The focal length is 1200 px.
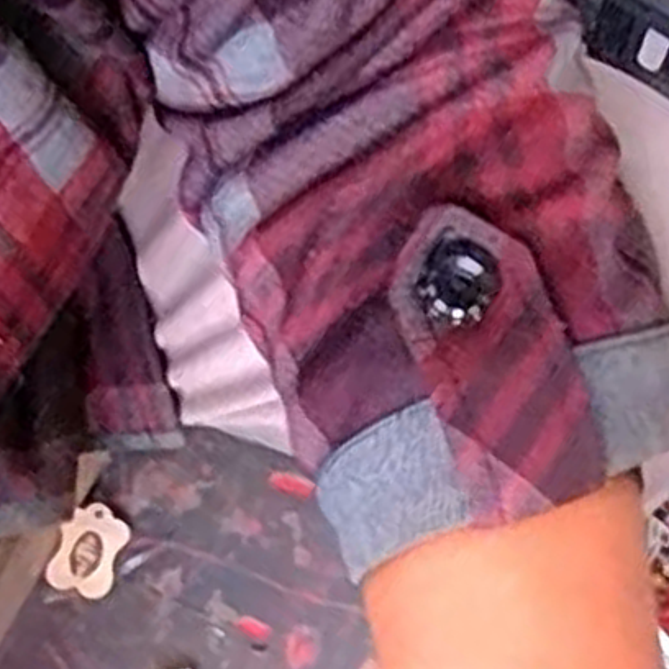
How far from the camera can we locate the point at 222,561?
0.789 m

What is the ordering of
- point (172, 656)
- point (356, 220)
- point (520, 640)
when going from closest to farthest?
point (520, 640), point (356, 220), point (172, 656)

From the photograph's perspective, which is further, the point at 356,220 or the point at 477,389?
the point at 356,220

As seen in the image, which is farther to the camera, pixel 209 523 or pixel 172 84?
pixel 209 523

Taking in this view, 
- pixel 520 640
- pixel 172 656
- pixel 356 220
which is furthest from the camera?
pixel 172 656

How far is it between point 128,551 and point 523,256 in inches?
22.59

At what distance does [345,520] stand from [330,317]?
0.049m

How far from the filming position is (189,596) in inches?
30.75

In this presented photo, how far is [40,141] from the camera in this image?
27.1 centimetres

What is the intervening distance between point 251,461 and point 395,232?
1.784 feet

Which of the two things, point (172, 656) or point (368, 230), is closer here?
point (368, 230)

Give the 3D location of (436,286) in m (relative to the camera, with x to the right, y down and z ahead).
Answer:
(0.023, -0.011, 0.264)

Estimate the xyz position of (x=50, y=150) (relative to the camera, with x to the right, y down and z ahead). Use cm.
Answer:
(-6.4, -4.1, 27.5)

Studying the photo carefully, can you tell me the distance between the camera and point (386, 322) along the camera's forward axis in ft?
0.888

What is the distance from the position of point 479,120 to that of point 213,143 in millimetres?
71

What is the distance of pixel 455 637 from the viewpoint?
256 millimetres

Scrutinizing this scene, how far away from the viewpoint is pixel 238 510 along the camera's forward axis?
79.9 cm

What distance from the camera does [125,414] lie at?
42.6 cm

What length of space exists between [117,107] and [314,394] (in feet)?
0.289

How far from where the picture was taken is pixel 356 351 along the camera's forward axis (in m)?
0.278

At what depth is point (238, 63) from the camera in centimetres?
28.9

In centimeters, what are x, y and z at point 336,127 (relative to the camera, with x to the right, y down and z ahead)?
(0.1, -4.9, 28.8)

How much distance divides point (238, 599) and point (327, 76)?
1.796ft
